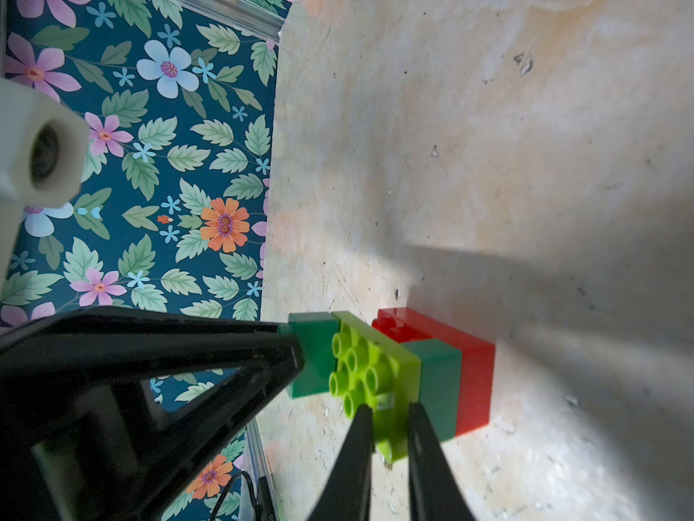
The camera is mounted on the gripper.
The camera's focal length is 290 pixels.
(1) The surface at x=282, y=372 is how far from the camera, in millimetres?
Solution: 118 millimetres
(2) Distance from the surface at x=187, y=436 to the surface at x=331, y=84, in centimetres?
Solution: 25.1 centimetres
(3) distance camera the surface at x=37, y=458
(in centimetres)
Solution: 8.0 centimetres
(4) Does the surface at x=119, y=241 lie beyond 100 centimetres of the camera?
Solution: no
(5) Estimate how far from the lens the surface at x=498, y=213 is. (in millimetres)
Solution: 101 millimetres
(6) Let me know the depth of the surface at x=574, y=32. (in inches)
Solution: 3.1 inches
